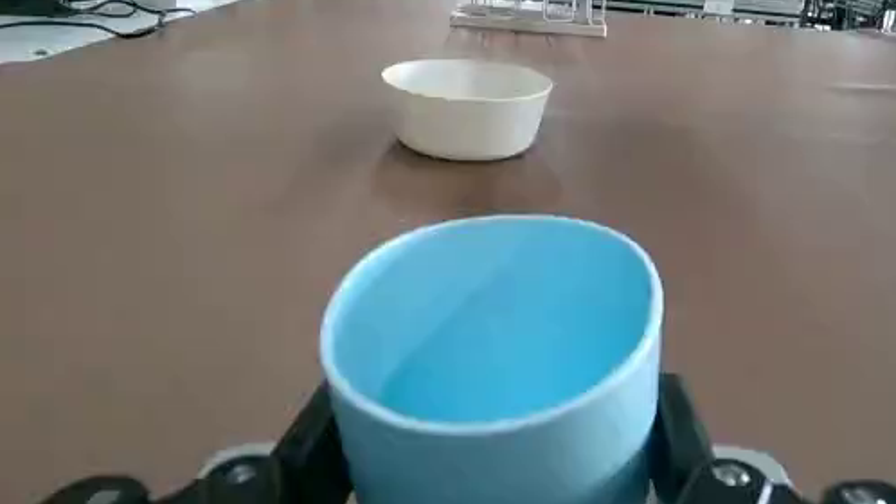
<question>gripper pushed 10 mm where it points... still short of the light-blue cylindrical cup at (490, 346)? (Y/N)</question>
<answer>Y</answer>
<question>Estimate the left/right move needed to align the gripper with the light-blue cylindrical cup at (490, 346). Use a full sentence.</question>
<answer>To be in line with the light-blue cylindrical cup at (490, 346), the fingertips should slide 6 mm left.</answer>
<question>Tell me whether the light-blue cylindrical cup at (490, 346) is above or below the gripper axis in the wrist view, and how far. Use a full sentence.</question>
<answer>Relative to where the jaws point in the wrist view, the light-blue cylindrical cup at (490, 346) is 3 mm up.</answer>
